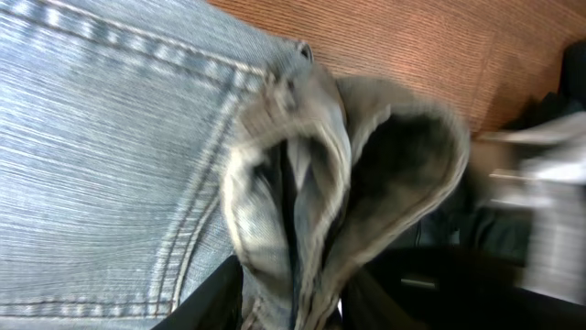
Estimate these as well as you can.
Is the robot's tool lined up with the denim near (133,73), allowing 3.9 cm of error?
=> No
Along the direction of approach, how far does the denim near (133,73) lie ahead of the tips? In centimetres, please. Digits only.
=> 9.3
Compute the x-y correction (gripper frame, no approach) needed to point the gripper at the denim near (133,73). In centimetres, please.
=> left 8.6 / up 4.7
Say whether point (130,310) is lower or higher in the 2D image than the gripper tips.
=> Lower
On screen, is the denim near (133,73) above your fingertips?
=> Yes
